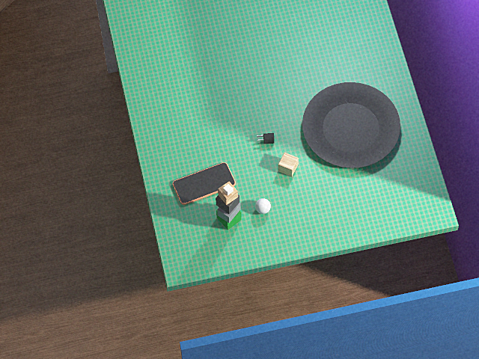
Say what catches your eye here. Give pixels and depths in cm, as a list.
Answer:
- plate (351, 125): 426.8 cm
- phone (203, 183): 419.0 cm

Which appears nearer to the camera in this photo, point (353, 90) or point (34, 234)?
point (353, 90)

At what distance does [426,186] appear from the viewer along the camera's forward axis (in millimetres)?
4187

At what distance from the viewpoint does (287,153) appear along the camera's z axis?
4191 mm

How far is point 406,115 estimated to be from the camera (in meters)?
4.284

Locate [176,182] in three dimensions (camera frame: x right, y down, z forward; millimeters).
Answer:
(-164, 9, 4192)

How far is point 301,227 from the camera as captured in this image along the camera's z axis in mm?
4138

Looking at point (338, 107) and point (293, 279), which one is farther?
point (293, 279)

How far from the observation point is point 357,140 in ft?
13.931

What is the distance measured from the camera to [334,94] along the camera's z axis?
4.299 meters

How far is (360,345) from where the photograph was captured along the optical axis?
3862 millimetres

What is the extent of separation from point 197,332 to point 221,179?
752mm

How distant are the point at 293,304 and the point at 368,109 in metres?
0.796

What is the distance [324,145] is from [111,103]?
1.120 metres

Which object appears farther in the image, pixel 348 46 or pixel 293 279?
pixel 293 279

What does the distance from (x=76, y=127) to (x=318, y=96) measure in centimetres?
109.6

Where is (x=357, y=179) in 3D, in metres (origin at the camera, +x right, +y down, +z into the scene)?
(0.307, -0.001, 4.200)

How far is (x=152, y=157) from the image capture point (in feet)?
13.899
